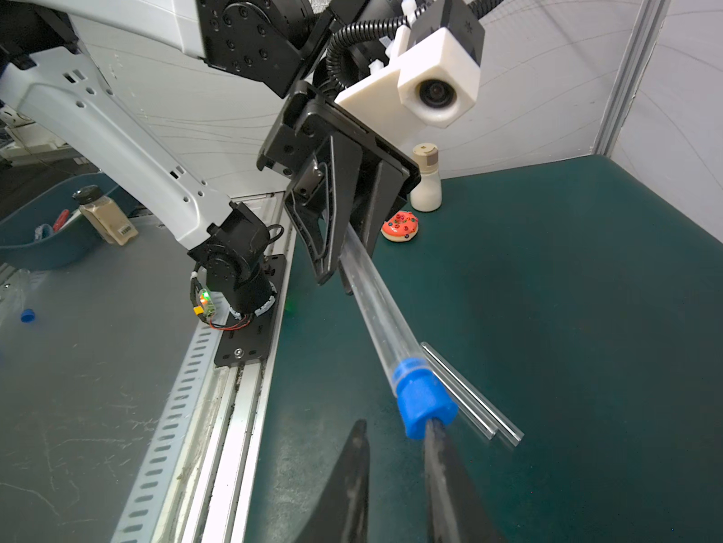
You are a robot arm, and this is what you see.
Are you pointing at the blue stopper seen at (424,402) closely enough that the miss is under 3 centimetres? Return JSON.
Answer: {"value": true}
